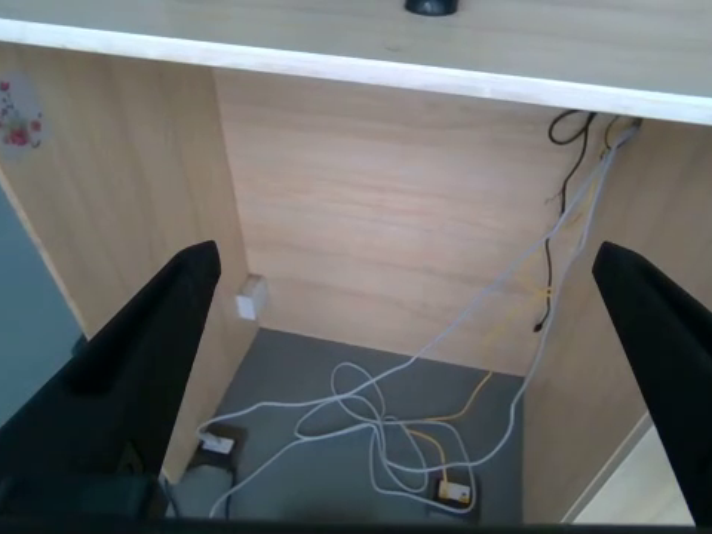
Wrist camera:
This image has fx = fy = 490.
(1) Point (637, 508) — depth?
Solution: That's 661 millimetres.
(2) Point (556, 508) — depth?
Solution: That's 789 millimetres.
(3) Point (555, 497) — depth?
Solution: That's 805 millimetres.
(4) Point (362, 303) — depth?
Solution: That's 1173 millimetres.
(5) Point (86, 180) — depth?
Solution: That's 628 millimetres.
